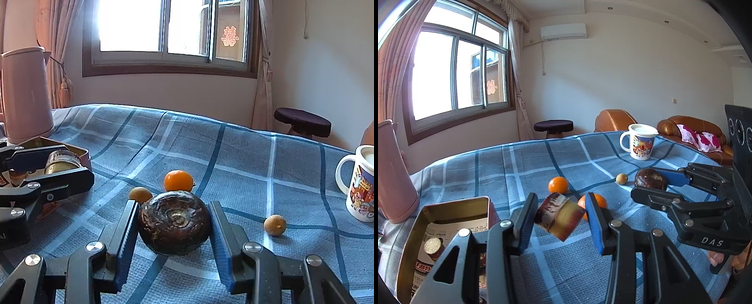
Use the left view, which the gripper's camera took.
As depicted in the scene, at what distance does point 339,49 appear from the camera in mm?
1606

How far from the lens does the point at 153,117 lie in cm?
44.9

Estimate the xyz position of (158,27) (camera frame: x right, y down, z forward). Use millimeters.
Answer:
(-200, -926, 1377)

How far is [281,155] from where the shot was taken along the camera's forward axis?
1.172 ft

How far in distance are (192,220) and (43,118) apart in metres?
0.49

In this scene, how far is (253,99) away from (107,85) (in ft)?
5.50

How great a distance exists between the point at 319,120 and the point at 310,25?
1103mm

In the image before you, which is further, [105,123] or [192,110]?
[192,110]

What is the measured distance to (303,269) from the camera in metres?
0.07

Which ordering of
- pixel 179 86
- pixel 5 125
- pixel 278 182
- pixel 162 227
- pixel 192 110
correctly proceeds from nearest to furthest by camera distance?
pixel 162 227 < pixel 278 182 < pixel 5 125 < pixel 179 86 < pixel 192 110

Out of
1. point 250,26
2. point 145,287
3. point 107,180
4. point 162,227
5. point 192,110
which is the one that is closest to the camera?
point 162,227

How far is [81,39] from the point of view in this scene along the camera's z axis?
98.6cm

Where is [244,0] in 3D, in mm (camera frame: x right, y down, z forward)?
(654, -1638, 1812)

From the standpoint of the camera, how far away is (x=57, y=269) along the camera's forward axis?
6.3cm

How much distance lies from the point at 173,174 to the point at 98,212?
11.2 centimetres

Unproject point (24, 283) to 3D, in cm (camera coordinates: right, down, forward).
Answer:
(-5.7, 4.8, 4.8)

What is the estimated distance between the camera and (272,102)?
2400 millimetres

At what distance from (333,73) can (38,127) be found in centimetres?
247.4

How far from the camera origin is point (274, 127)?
228.2 cm

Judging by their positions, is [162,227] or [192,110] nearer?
[162,227]

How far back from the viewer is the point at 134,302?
5.47 inches

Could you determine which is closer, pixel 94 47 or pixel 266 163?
pixel 266 163

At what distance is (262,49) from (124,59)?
1.57m
